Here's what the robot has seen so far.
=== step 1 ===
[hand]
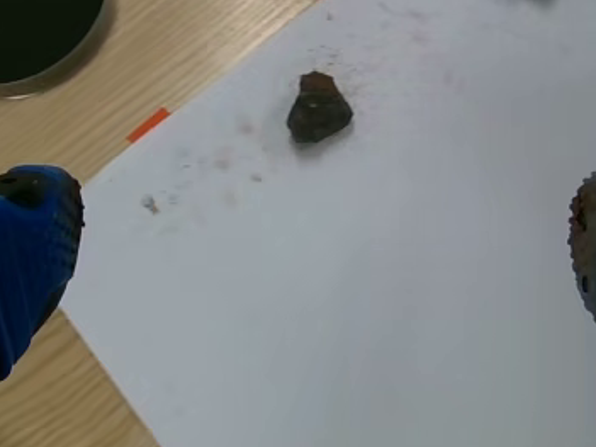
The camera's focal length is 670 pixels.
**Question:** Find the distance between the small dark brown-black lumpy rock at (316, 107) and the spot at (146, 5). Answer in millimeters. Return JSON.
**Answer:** {"answer_mm": 99}

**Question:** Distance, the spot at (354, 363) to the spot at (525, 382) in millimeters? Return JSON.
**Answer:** {"answer_mm": 60}

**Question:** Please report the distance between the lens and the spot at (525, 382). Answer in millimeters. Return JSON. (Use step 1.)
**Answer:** {"answer_mm": 240}

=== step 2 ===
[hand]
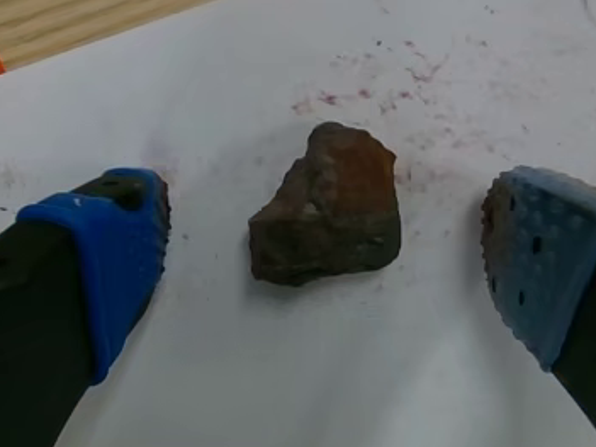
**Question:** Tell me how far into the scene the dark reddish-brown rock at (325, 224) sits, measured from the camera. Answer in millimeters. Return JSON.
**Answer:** {"answer_mm": 107}

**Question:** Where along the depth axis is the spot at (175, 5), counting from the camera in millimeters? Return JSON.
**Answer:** {"answer_mm": 116}

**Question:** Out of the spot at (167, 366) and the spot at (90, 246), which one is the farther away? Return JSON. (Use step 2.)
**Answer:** {"answer": "spot at (167, 366)"}

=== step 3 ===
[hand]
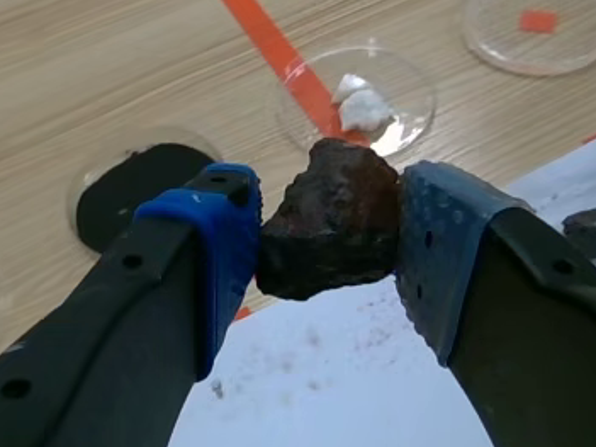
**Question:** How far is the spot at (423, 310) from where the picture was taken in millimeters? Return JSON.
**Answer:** {"answer_mm": 142}

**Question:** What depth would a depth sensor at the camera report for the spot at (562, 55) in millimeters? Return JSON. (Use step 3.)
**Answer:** {"answer_mm": 401}

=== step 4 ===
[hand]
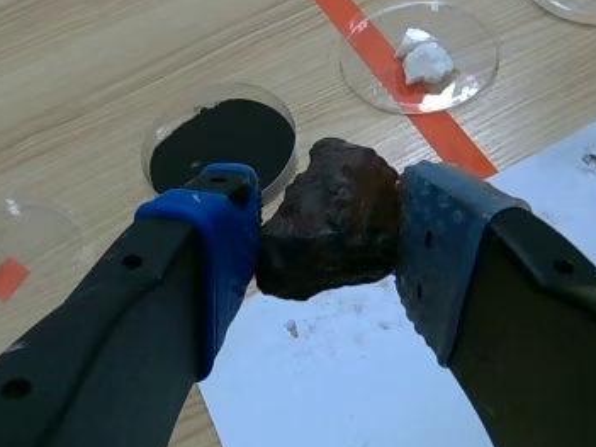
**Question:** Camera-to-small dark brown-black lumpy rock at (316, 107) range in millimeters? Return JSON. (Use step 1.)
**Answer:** {"answer_mm": 255}

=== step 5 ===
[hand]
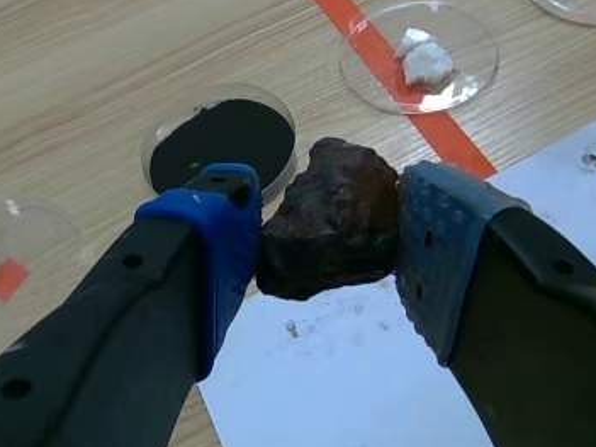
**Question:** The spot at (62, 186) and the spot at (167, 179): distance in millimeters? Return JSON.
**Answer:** {"answer_mm": 66}

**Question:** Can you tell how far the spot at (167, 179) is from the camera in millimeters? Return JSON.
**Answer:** {"answer_mm": 377}

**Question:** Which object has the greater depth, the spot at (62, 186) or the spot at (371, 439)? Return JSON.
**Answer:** {"answer": "spot at (62, 186)"}

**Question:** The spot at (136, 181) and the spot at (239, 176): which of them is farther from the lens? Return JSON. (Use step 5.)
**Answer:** {"answer": "spot at (136, 181)"}

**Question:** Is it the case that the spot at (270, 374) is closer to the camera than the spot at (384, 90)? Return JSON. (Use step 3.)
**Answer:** {"answer": true}

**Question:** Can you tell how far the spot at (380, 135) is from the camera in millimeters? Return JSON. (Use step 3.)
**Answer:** {"answer_mm": 379}

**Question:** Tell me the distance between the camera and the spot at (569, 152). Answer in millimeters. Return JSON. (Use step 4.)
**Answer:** {"answer_mm": 350}

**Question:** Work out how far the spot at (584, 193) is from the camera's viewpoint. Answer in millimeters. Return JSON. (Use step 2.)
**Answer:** {"answer_mm": 108}

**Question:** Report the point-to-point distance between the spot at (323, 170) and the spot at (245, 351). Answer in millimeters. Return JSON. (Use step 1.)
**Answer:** {"answer_mm": 76}

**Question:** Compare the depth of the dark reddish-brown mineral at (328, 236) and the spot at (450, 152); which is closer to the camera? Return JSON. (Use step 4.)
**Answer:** {"answer": "dark reddish-brown mineral at (328, 236)"}

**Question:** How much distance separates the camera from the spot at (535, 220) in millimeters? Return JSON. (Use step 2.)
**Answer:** {"answer_mm": 112}

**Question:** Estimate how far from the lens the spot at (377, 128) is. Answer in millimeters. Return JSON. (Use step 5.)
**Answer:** {"answer_mm": 377}

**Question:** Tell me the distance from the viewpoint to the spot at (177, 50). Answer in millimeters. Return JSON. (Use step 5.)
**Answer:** {"answer_mm": 434}

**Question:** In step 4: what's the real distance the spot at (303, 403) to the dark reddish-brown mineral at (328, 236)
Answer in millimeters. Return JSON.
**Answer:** {"answer_mm": 178}

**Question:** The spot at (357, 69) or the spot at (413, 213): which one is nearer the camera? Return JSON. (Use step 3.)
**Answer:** {"answer": "spot at (413, 213)"}

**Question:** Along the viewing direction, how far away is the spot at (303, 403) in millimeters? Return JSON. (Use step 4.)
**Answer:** {"answer_mm": 303}

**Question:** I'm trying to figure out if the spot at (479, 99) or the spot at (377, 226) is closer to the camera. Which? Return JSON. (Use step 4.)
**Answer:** {"answer": "spot at (377, 226)"}

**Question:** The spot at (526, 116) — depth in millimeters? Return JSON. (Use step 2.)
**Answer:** {"answer_mm": 123}

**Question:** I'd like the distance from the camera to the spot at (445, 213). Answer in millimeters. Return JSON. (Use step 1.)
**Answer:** {"answer_mm": 259}

